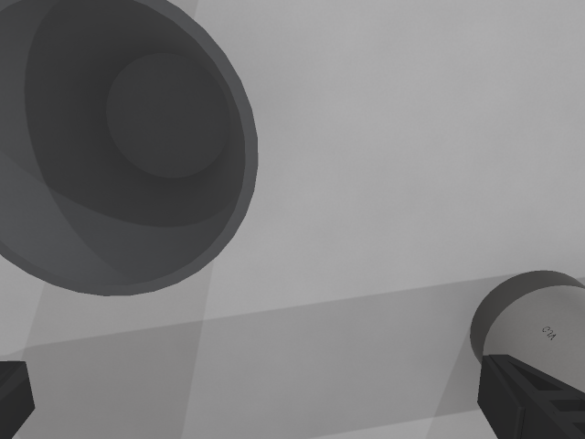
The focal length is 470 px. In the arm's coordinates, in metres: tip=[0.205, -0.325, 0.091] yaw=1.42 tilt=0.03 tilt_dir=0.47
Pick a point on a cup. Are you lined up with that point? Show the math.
Cup: at (118, 144)
Where the gripper would land: (266, 245)
Error right in the picture ≈ -0.054 m
Error up in the picture ≈ 0.044 m
Picture right, in the arm's axes = (cos(yaw), sin(yaw)) = (cos(1.42), sin(1.42)) = (0.150, 0.989)
Picture up, in the arm's axes = (-sin(yaw), cos(yaw)) = (-0.989, 0.150)
Move = error right × picture right + error up × picture up = -0.054 × (0.150, 0.989) + 0.044 × (-0.989, 0.150) = (-0.052, -0.047) m
Goal = tip + move = (0.205, -0.325) + (-0.052, -0.047) = (0.153, -0.372) m
Distance to move = √((-0.052)² + (-0.047)²) = 0.070 m
Lined up (within 0.02 m)? 0.070 ≥ 0.02, so no
